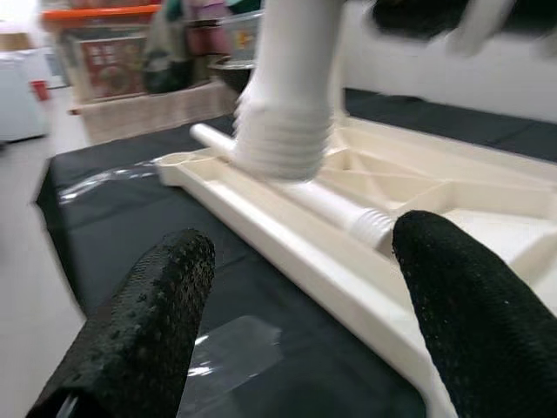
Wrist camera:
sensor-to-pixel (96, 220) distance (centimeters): 48
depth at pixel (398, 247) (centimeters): 10
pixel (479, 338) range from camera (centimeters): 6
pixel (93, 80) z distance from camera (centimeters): 115
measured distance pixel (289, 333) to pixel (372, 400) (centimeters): 8
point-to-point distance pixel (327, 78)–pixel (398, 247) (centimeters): 11
